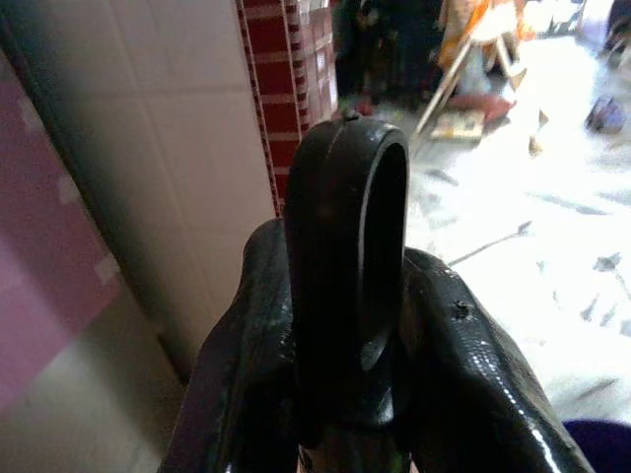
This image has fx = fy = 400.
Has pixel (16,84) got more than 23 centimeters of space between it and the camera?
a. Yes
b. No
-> a. Yes
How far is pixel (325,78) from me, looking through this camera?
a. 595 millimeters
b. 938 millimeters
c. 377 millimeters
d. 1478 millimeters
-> a. 595 millimeters
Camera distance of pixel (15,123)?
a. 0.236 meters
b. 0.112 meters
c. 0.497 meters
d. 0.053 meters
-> c. 0.497 meters
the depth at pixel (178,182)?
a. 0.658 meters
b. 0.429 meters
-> a. 0.658 meters
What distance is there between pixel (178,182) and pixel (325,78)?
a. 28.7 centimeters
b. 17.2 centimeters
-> a. 28.7 centimeters
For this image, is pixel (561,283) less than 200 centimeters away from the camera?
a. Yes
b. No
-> a. Yes
